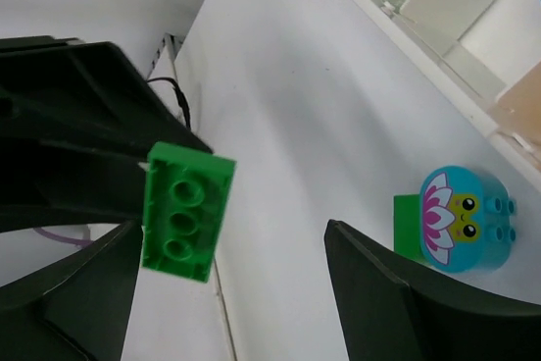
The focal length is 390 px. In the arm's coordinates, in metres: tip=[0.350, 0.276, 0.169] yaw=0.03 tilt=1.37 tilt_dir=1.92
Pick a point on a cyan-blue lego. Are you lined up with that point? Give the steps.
Cyan-blue lego: pixel (467, 207)
Going straight down, the gripper lands at: (441, 255)
Gap right in the picture ≈ 0.020 m
Gap up in the picture ≈ 0.024 m
Picture right, in the arm's axes = (cos(yaw), sin(yaw)) = (cos(0.03), sin(0.03)) = (1.000, 0.030)
Picture up, in the arm's axes = (-sin(yaw), cos(yaw)) = (-0.030, 1.000)
Move = gap right × picture right + gap up × picture up = 0.020 × (1.000, 0.030) + 0.024 × (-0.030, 1.000) = (0.019, 0.025) m
Target = tip + move = (0.350, 0.276) + (0.019, 0.025) = (0.369, 0.301) m
Length of the move = √(0.019² + 0.025²) = 0.031 m
Lined up (within 0.02 m)? 0.031 ≥ 0.02, so no
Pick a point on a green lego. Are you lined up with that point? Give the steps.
Green lego: pixel (188, 180)
Going straight down, the gripper lands at: (441, 255)
Gap right in the picture ≈ -0.001 m
Gap up in the picture ≈ 0.016 m
Picture right, in the arm's axes = (cos(yaw), sin(yaw)) = (cos(0.03), sin(0.03)) = (1.000, 0.030)
Picture up, in the arm's axes = (-sin(yaw), cos(yaw)) = (-0.030, 1.000)
Move = gap right × picture right + gap up × picture up = -0.001 × (1.000, 0.030) + 0.016 × (-0.030, 1.000) = (-0.001, 0.016) m
Target = tip + move = (0.350, 0.276) + (-0.001, 0.016) = (0.349, 0.292) m
Length of the move = √((-0.001)² + 0.016²) = 0.016 m
Lined up (within 0.02 m)? 0.016 < 0.02, so yes
